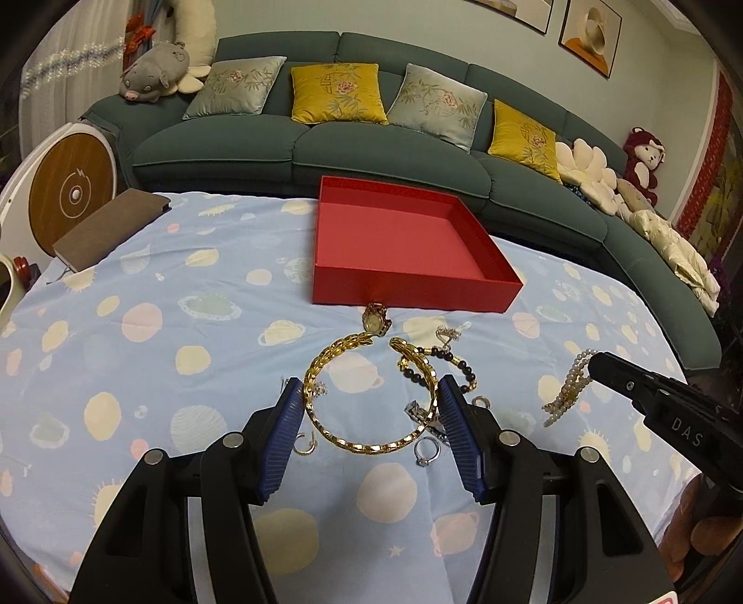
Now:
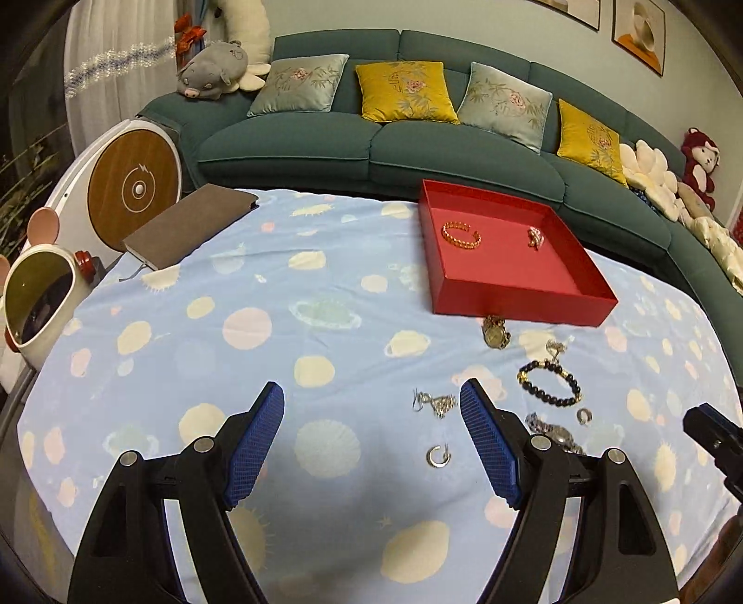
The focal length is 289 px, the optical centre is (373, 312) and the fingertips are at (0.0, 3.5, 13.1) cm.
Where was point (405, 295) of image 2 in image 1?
[287, 287]
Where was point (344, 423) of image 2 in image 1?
[214, 408]
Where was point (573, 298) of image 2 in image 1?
[471, 283]
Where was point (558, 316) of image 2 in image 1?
[454, 302]
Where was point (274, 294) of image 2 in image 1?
[168, 290]
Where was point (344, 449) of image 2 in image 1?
[212, 433]
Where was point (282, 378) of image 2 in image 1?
[165, 367]
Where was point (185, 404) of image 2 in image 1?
[88, 394]
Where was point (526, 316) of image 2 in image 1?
[415, 303]
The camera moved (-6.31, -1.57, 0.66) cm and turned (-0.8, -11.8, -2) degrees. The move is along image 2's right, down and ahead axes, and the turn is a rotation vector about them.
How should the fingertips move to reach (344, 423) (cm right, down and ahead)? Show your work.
In image 1: (214, 408)
Lens distortion: too large to triangulate
Depth ~ 20.9 cm
Right of the camera ~ -2.2 cm
Down from the camera ~ 8.5 cm
Offset = (right, down, depth) - fingertips = (-2.2, 8.5, 20.9) - (0.0, 3.5, 13.1) = (-2.2, 5.0, 7.8) cm
Is that point where the fingertips would close? no
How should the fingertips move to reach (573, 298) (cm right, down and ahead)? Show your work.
In image 1: (471, 283)
Lens distortion: too large to triangulate
Depth ~ 25.9 cm
Right of the camera ~ 21.8 cm
Down from the camera ~ -1.5 cm
Offset = (right, down, depth) - fingertips = (21.8, -1.5, 25.9) - (0.0, 3.5, 13.1) = (21.8, -5.0, 12.8) cm
Is that point where the fingertips would close? no
